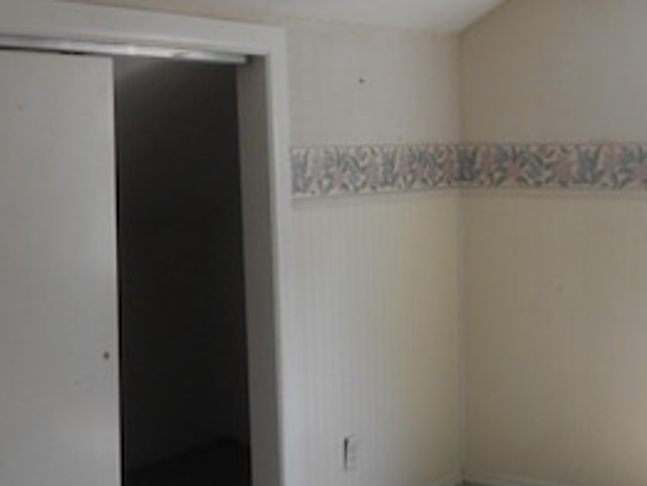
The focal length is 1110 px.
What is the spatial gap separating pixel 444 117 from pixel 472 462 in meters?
1.48

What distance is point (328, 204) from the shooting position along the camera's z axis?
3967 millimetres

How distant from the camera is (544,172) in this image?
4.41 m

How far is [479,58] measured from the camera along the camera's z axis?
4.54 meters

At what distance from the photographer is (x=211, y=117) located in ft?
14.9

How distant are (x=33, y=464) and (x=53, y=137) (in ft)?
3.00

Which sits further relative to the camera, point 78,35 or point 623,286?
point 623,286

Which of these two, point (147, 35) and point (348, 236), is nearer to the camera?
point (147, 35)

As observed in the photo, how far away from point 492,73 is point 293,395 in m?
1.59

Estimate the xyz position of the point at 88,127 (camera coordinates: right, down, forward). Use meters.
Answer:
(-0.66, -0.32, 3.31)

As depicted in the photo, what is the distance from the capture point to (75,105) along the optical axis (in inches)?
129

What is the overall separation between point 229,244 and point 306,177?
5.36 ft

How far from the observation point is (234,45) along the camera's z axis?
3591 millimetres

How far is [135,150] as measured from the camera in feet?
15.0

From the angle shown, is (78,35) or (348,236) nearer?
(78,35)

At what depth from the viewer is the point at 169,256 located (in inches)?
210

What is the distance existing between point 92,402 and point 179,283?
202 centimetres

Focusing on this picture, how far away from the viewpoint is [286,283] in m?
3.80

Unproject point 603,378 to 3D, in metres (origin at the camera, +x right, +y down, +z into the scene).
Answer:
(1.12, 0.54, 4.34)

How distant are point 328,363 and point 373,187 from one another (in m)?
0.68

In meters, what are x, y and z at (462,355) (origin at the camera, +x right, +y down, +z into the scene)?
(0.60, 0.48, 4.73)
